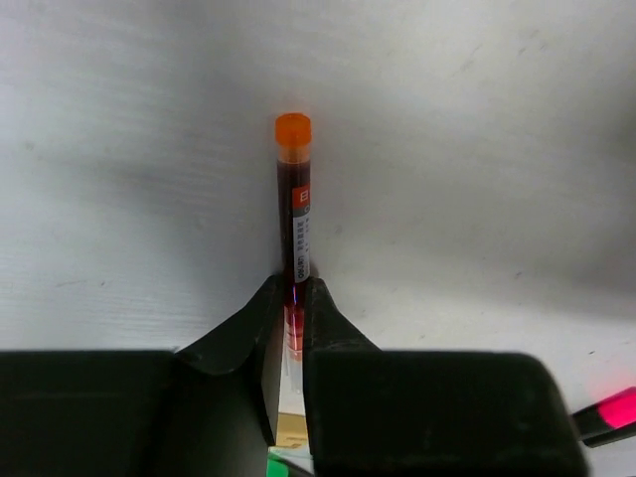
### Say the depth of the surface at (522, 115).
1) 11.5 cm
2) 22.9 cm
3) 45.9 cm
1)

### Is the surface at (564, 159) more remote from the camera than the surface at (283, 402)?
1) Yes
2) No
2)

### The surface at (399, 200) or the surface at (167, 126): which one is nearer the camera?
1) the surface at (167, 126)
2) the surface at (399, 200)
1)

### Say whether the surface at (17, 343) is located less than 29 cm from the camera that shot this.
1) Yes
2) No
1)

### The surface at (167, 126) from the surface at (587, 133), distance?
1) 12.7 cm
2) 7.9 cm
1)

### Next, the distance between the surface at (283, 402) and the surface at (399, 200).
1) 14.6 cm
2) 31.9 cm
1)

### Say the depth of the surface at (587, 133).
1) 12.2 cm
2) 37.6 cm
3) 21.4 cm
1)

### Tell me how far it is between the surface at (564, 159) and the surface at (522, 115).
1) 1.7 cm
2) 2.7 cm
2)

